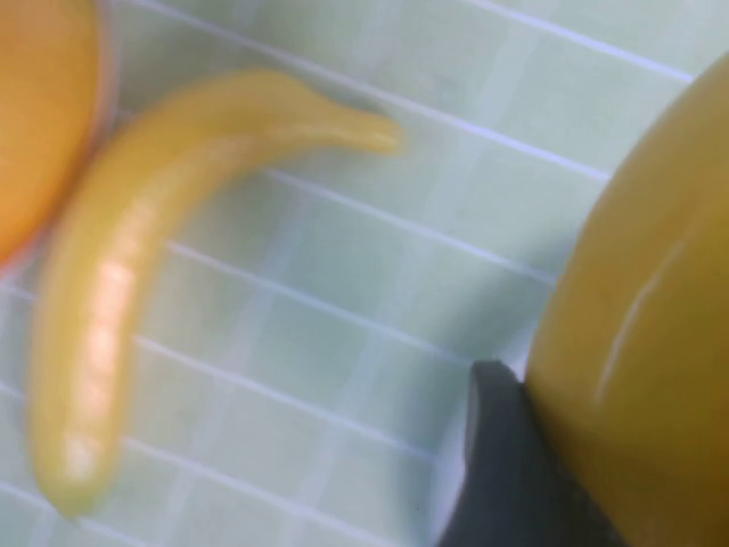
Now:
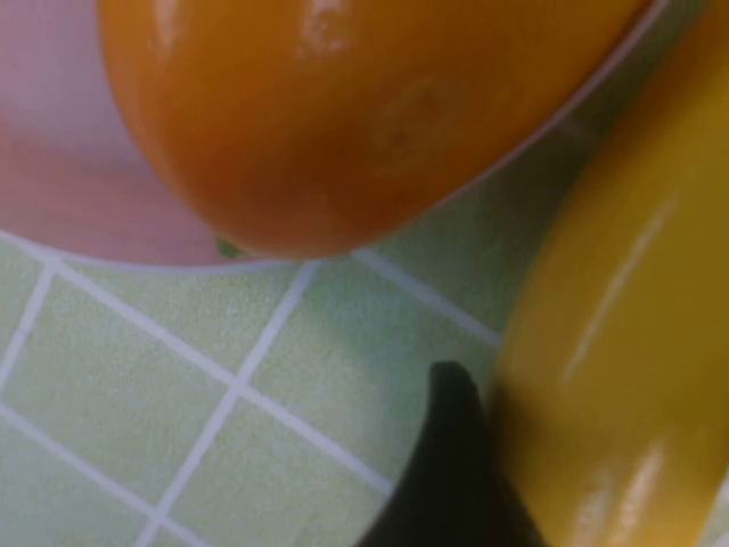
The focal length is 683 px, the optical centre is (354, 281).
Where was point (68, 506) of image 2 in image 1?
out of view
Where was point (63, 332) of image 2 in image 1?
out of view
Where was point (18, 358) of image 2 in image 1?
out of view
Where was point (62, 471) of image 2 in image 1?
out of view
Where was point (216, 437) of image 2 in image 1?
out of view
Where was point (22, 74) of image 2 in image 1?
out of view
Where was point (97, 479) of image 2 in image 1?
out of view
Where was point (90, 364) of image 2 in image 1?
out of view
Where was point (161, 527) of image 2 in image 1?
out of view
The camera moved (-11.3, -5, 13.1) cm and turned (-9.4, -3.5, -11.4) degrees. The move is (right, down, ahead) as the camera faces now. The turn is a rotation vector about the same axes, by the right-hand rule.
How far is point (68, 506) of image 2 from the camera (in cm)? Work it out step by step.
Match in image 1: out of view, so can't triangulate
Depth ≈ 16.1 cm
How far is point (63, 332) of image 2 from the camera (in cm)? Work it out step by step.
Match in image 1: out of view, so can't triangulate
Depth ≈ 15.0 cm
